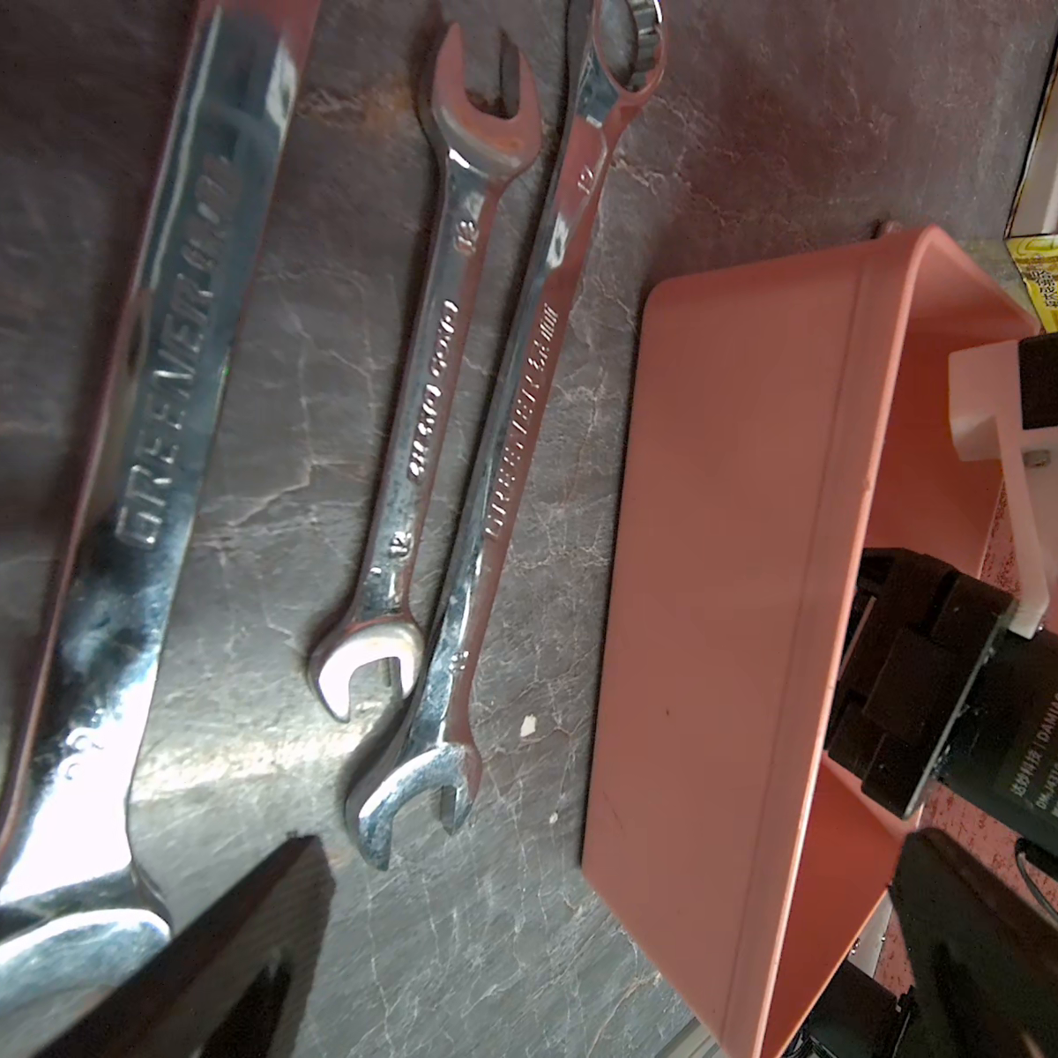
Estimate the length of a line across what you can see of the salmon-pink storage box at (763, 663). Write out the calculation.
Actual size ~ 21.4 cm
Edge pixels: (687, 1003), (857, 245)
Size in the image = sqrt((857 - 687)**2 + (1003 - 245)**2) = 777 px
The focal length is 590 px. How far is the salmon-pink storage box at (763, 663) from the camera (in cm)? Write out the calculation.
Distance from the camera = focal length * actual size / size in the image = 590 * 21.4 / 777 = 16.2 cm
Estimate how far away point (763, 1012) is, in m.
0.167
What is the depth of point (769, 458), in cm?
15.7
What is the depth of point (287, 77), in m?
0.110
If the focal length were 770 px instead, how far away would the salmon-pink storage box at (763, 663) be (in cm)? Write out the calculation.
Distance from the camera = focal length * actual size / size in the image = 770 * 21.4 / 777 = 21.2 cm
